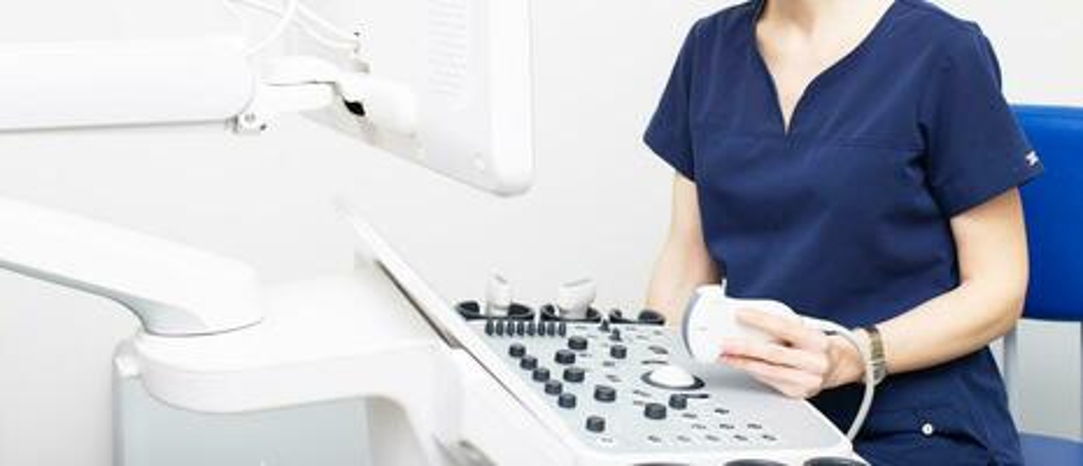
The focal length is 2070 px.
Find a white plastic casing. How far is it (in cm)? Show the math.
Position in the image: (720, 322)
Edge pixels: (683, 334), (783, 304)
Span in pixels = √((783 − 683)² + (334 − 304)²) = 104 px
True span ≈ 10.0 cm
Depth = focal length × true span / span in pixels = 2070 × 10.0 / 104 = 199.0 cm
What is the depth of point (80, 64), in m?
1.821
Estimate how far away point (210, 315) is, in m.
1.943
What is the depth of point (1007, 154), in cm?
246.0
